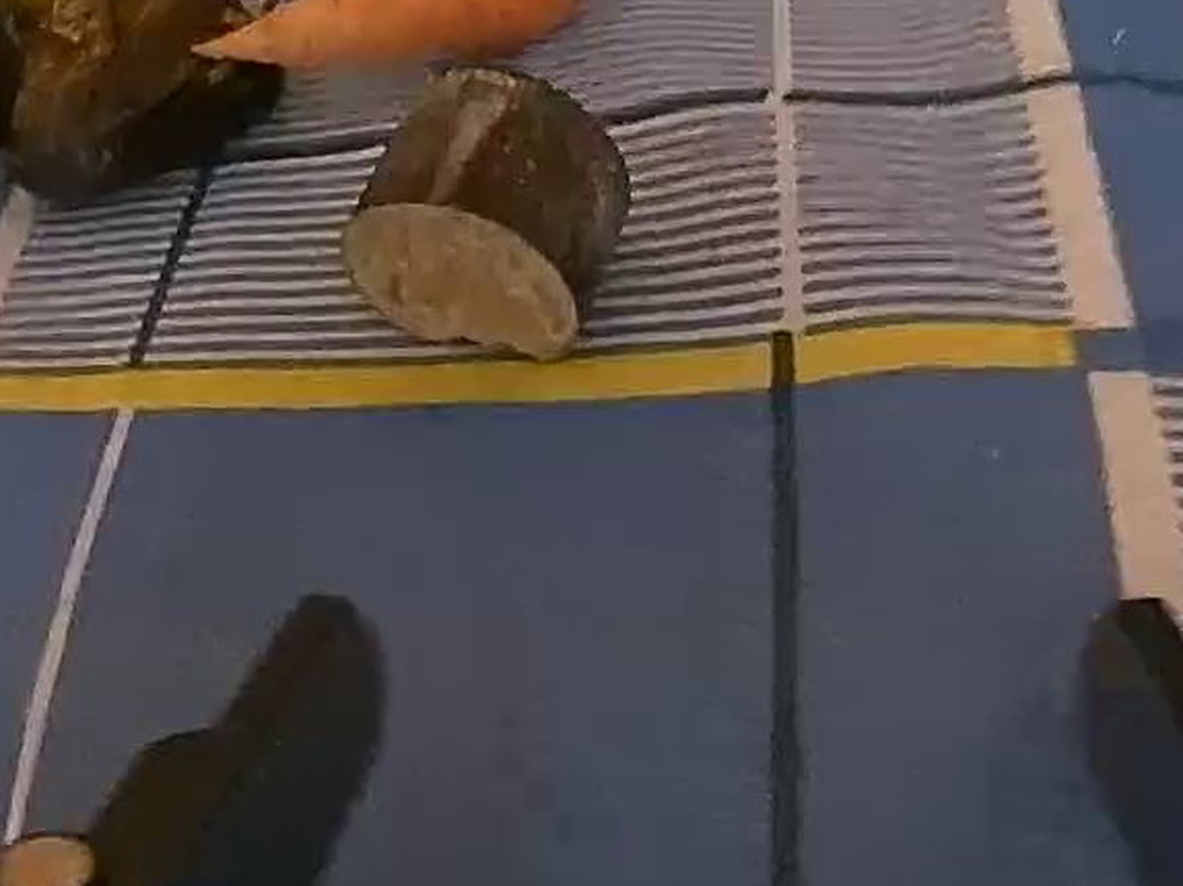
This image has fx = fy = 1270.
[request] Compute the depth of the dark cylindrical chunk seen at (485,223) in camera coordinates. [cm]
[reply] 14.7 cm
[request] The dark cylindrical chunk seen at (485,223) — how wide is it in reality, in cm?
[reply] 3.1 cm
